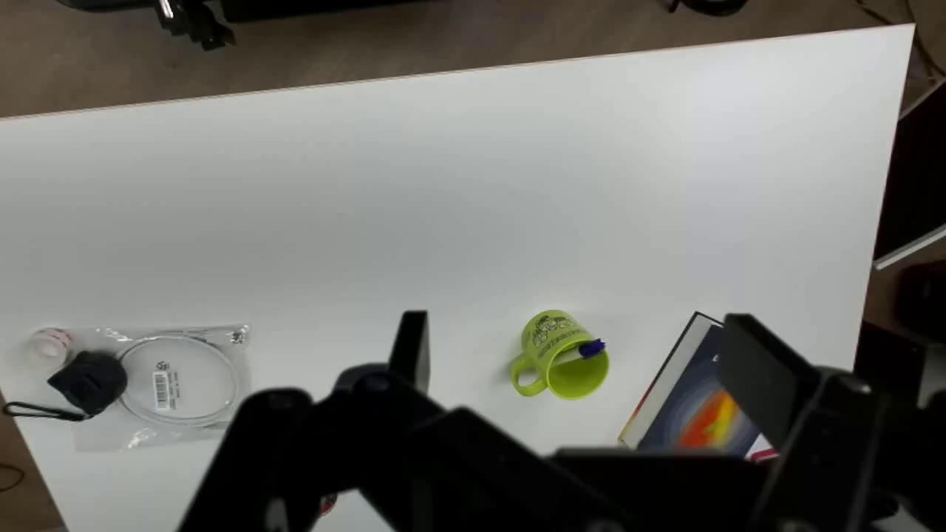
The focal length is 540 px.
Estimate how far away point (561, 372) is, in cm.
73.5
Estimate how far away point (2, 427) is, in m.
1.349
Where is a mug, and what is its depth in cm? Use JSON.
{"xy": [553, 335], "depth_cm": 69.2}
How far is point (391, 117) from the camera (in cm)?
60.8
